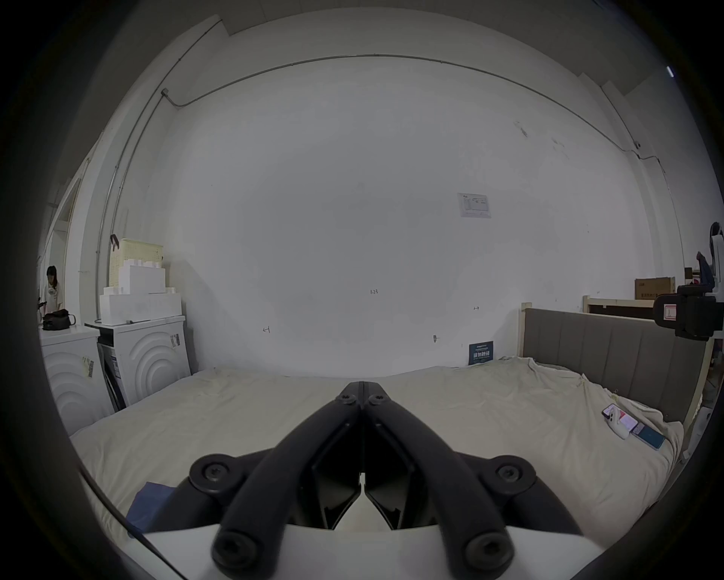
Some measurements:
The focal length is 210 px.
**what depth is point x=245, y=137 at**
About 1182mm.

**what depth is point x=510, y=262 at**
About 1149mm.

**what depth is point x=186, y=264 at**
About 1189mm.

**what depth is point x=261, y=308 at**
About 1173mm.

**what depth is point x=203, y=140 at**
About 1193mm.

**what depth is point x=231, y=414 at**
About 629mm.

